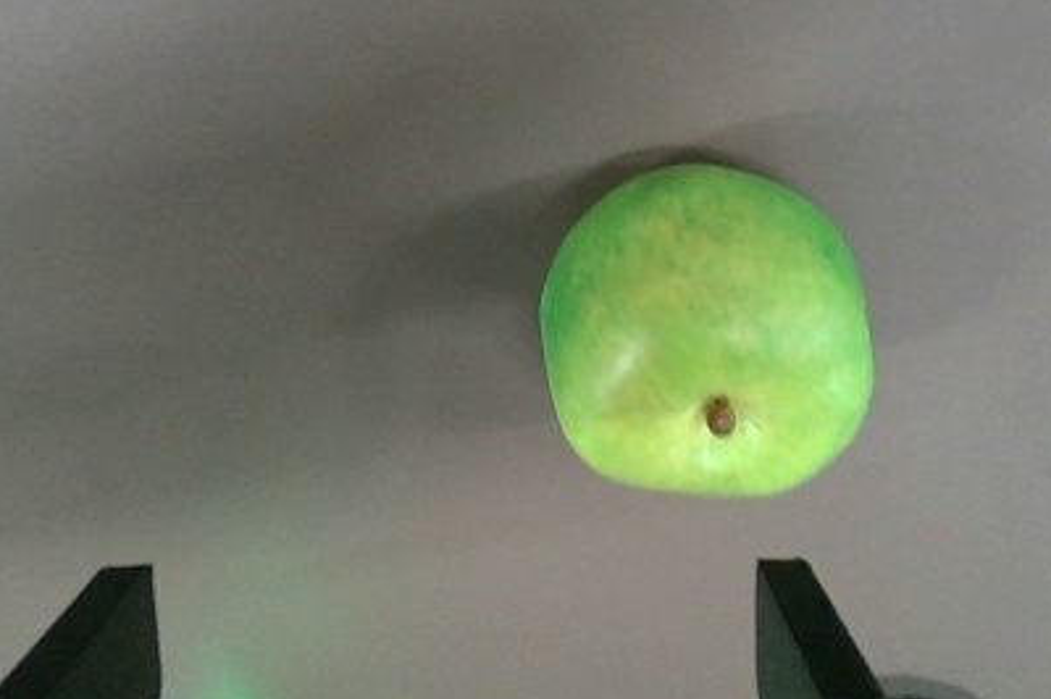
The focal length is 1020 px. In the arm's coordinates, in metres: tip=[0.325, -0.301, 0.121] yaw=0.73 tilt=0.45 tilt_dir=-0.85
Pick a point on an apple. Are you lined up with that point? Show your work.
Apple: at (708, 329)
Going straight down, the gripper lands at: (478, 176)
Gap right in the picture ≈ 0.051 m
Gap up in the picture ≈ -0.001 m
Picture right, in the arm's axes = (cos(yaw), sin(yaw)) = (cos(0.73), sin(0.73)) = (0.745, 0.667)
Picture up, in the arm's axes = (-sin(yaw), cos(yaw)) = (-0.667, 0.745)
Move = gap right × picture right + gap up × picture up = 0.051 × (0.745, 0.667) + (-0.001) × (-0.667, 0.745) = (0.039, 0.033) m
Target = tip + move = (0.325, -0.301) + (0.039, 0.033) = (0.364, -0.268) m
Distance to move = √(0.039² + 0.033²) = 0.051 m
Lined up (within 0.02 m)? 0.051 ≥ 0.02, so no
